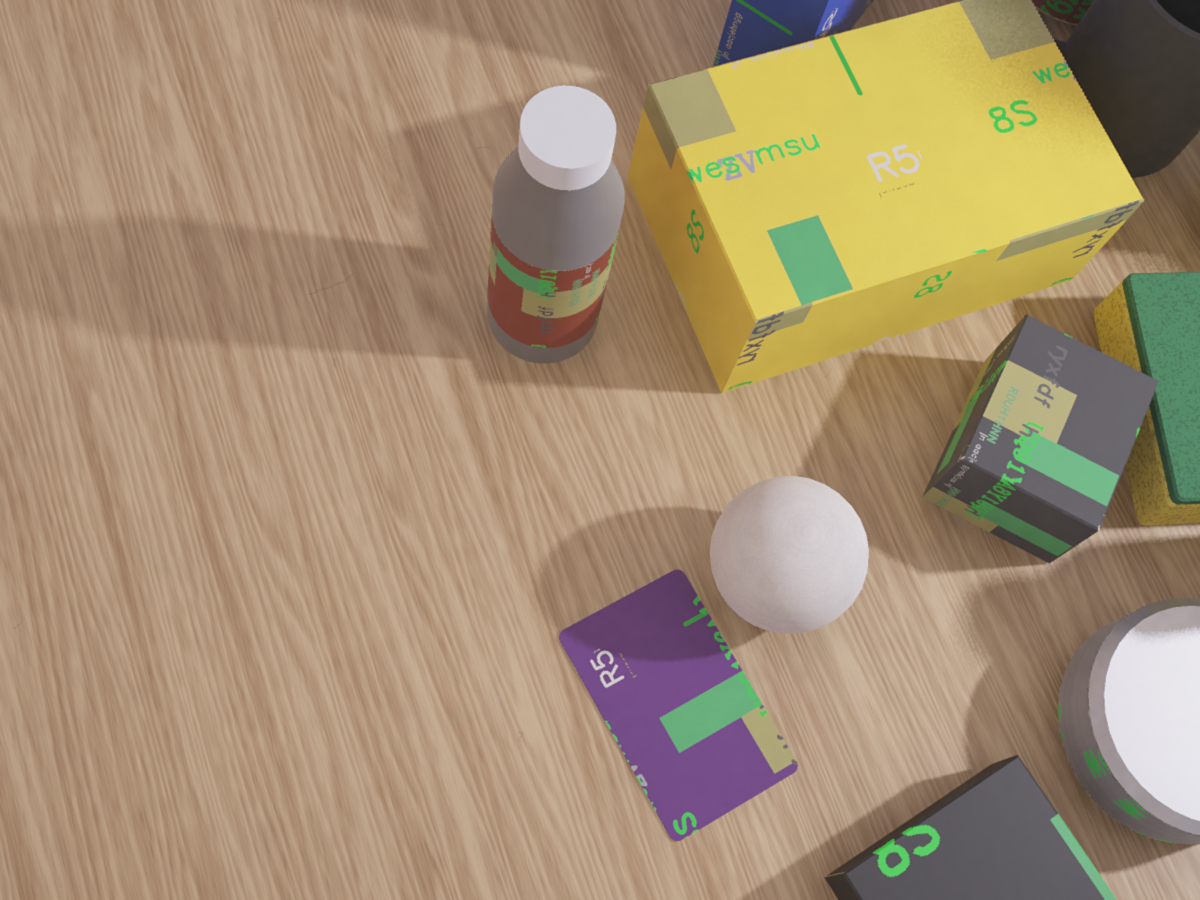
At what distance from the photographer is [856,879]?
1.521 feet

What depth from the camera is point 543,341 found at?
526mm

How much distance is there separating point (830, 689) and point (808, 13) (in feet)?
0.854

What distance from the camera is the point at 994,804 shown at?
47.7cm

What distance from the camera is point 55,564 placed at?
1.640 ft

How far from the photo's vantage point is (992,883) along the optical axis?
0.468 meters

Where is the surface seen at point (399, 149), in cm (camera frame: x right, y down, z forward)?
(-8.3, -12.5, 57.3)

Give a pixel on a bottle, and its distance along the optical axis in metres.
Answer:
(554,227), 0.452 metres

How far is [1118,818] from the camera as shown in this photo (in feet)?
1.636

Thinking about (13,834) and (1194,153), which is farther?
(1194,153)

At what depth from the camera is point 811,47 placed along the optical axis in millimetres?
530

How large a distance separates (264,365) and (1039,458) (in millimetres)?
294

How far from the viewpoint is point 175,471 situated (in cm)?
51.6

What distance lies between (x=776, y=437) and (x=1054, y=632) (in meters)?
0.129

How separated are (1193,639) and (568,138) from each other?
28.5 centimetres

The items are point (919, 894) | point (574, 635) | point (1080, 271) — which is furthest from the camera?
point (1080, 271)

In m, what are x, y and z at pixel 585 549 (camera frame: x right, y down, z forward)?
(-0.005, 0.038, 0.522)

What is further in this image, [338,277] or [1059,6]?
[1059,6]
